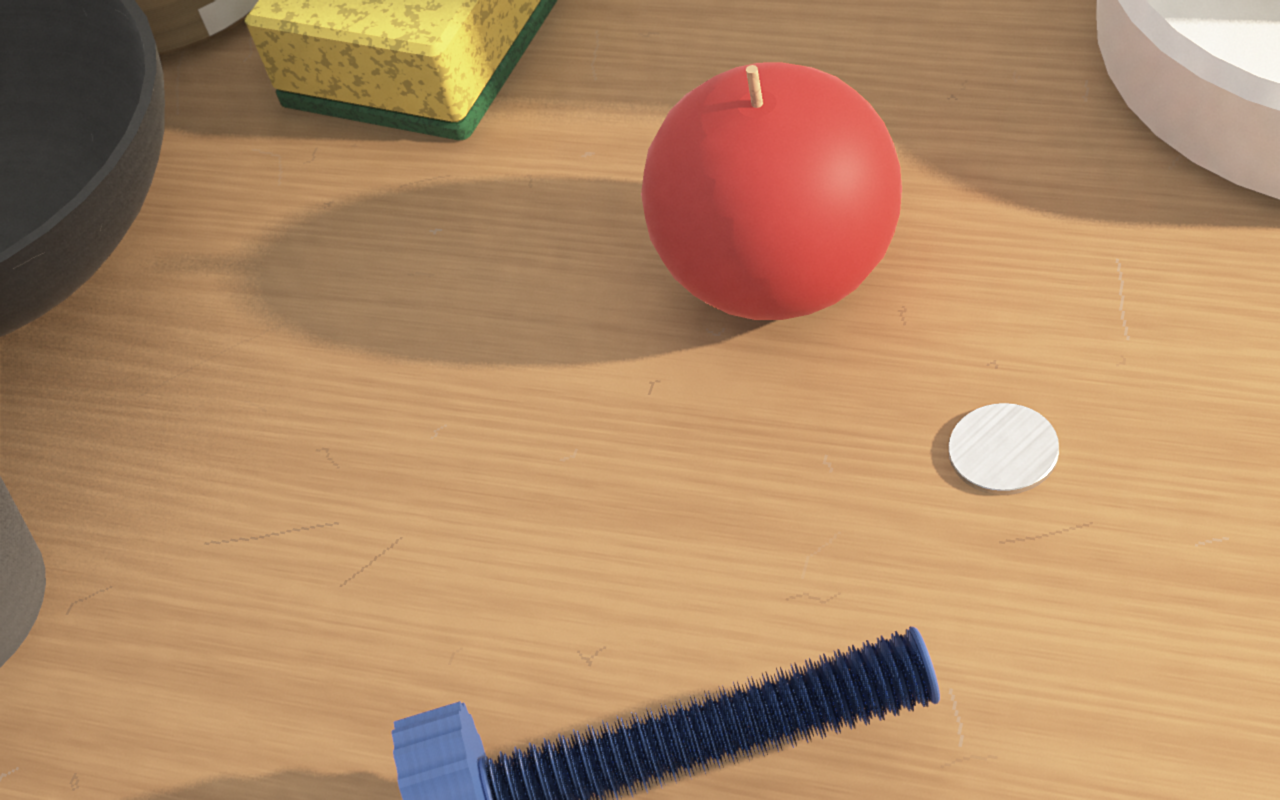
Question: I need to know which of the coin at (1003, 449) and the bolt at (815, 697) is farther from the camera.
Answer: the coin

Question: what is distance of the spot at pixel (526, 126) to the camera
[millimeters] No need to be exact. Write numbers in words.
Answer: five hundred two millimetres

Question: So how far away from us is the spot at pixel (422, 789) in this picture, in millimeters? No need to be exact. Write numbers in words.
Answer: three hundred forty-one millimetres

Question: Does the gap between the lens and the spot at pixel (515, 637) exceed 800 millimetres? Reply YES or NO.
Answer: NO

Question: Between the spot at pixel (314, 555) and the spot at pixel (805, 695), what's closest to the camera?
Answer: the spot at pixel (805, 695)

Question: i need the depth for the spot at pixel (1126, 3)
[millimeters] No need to be exact. Write numbers in words.
Answer: four hundred forty-six millimetres

Question: Compute the depth of the spot at pixel (185, 31) in camera coordinates. [millimeters] No need to be exact. Write numbers in words.
Answer: five hundred thirty-five millimetres

Question: What's the straight distance from the bolt at (815, 697) over to the coin at (1003, 449), in millimeters? No need to be exact. Write numbers in words.
Answer: eighty-five millimetres

